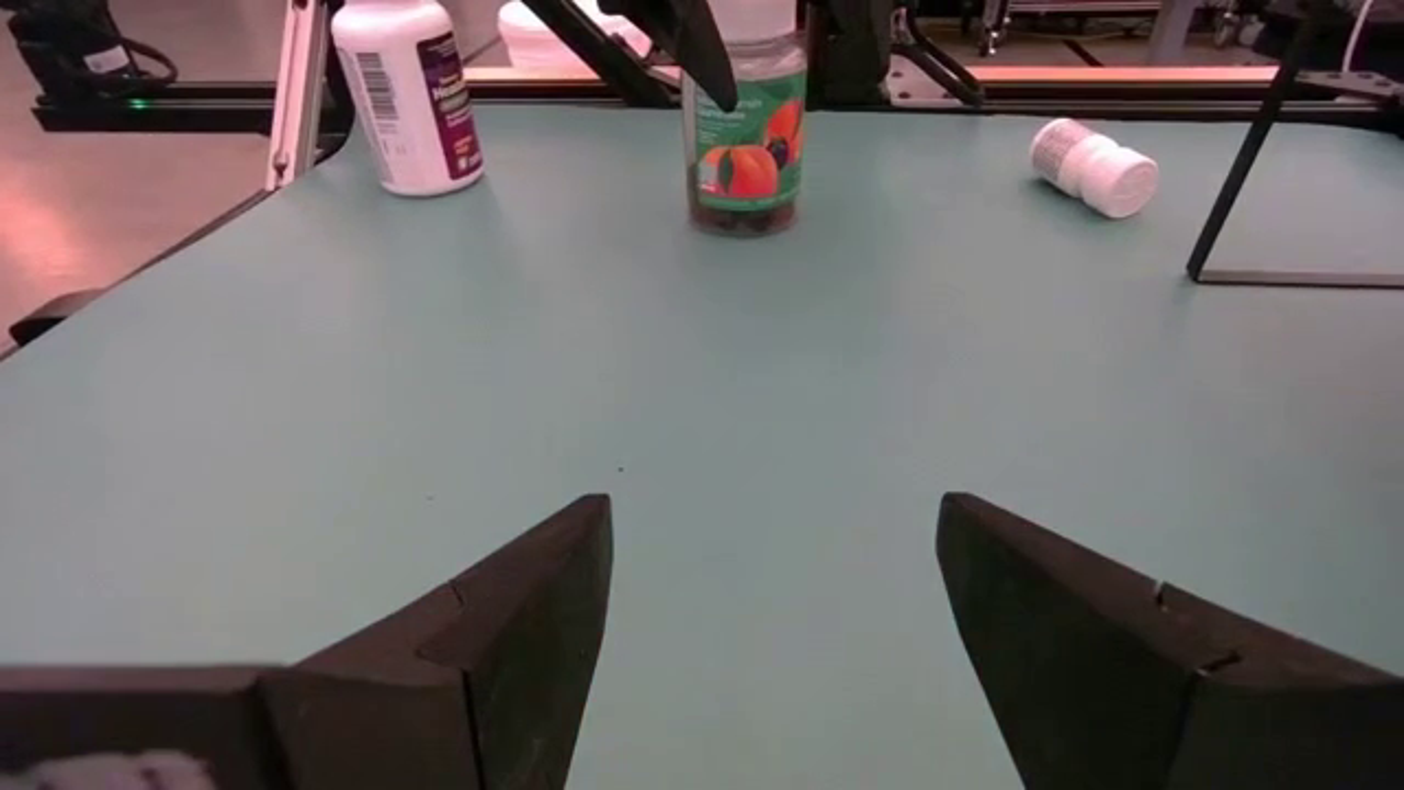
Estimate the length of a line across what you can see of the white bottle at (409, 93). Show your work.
Physical size ≈ 6.2 cm
Edge pixels: (357, 106), (464, 81)
Apparent size = √((464 − 357)² + (106 − 81)²) = 110 px
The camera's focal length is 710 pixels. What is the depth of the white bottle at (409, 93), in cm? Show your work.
Distance from the camera = focal length × physical size / apparent size = 710 × 6.2 / 110 = 40.0 cm
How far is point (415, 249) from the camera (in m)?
0.382
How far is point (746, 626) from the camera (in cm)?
20.0
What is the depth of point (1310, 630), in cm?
19.3
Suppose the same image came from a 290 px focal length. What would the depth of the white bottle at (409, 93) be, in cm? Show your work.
Distance from the camera = focal length × physical size / apparent size = 290 × 6.2 / 110 = 16.3 cm
